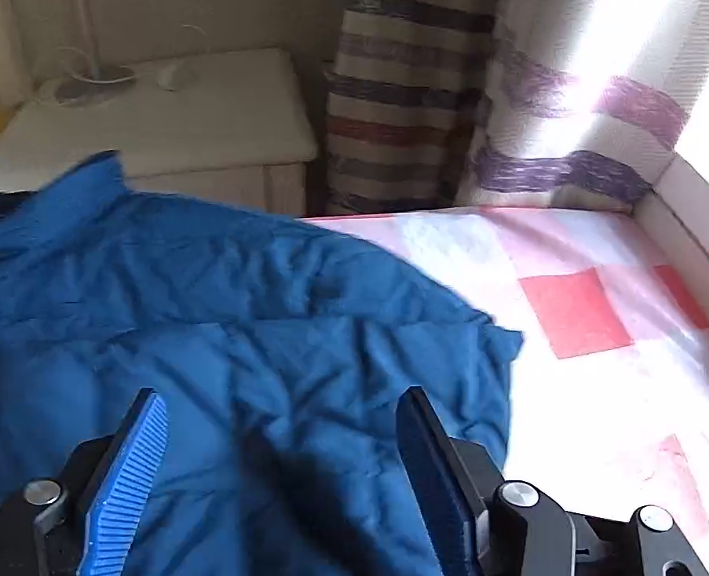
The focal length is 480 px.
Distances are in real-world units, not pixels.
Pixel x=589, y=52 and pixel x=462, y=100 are 0.470 meters apart.
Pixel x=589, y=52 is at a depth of 0.227 meters.
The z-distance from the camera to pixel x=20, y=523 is 0.057 meters.
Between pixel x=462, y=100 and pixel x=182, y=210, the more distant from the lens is pixel x=462, y=100.
